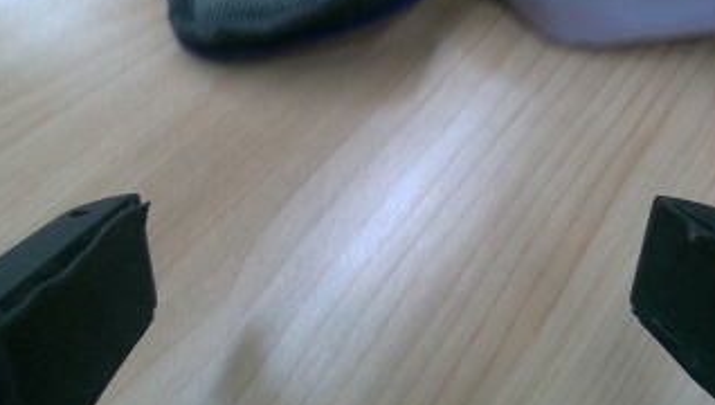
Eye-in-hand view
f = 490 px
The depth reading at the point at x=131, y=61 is 17.2 cm.
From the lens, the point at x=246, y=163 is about 15.1 cm away.
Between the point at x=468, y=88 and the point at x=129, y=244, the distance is 11.8 cm.
